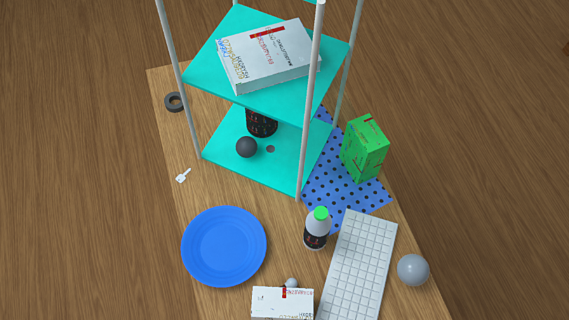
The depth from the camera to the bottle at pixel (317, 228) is 1.02 meters.
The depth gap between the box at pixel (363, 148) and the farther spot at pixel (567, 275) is 0.99 meters.
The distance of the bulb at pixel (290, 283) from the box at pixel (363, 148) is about 0.35 meters.
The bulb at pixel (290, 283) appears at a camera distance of 1.06 meters.
